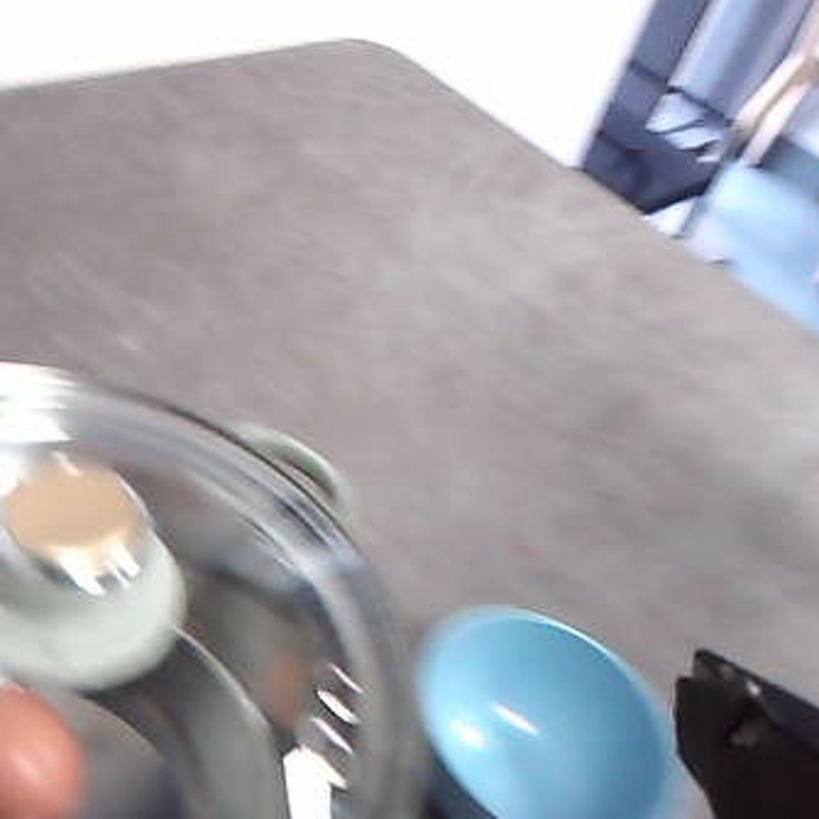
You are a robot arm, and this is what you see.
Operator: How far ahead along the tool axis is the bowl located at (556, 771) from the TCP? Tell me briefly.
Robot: 316 millimeters more.
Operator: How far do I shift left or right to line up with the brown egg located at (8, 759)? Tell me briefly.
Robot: Around 102 millimeters left.
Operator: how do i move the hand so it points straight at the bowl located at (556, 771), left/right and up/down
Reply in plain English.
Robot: 112 millimeters right and 238 millimeters down in the gripper's own frame.
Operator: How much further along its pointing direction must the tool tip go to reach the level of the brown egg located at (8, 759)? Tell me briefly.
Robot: About 201 millimeters along the axis.
